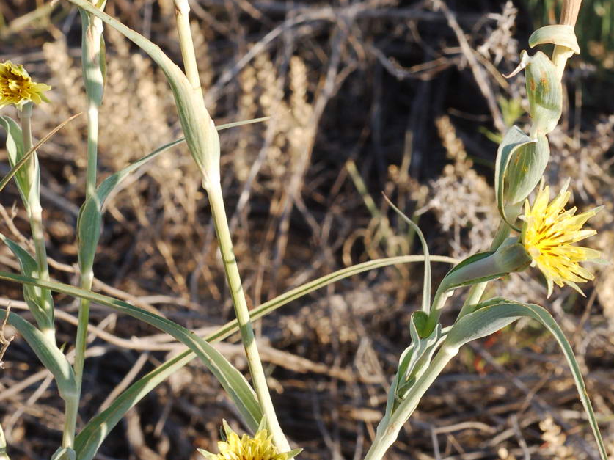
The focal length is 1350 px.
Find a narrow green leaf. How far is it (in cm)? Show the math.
Pixel: (225, 331)
Edges: (77, 436), (450, 257)
Size in the image = √((450 − 77)² + (436 − 257)²) = 414 px
True size ≈ 12.8 cm
Depth = focal length × true size / size in the image = 1350 × 12.8 / 414 = 41.7 cm
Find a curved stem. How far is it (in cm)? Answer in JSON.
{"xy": [571, 0], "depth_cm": 38.2}
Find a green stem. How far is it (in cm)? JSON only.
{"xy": [217, 200], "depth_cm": 40.1}
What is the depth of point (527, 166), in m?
0.375
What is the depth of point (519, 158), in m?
0.378
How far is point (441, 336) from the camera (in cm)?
39.5
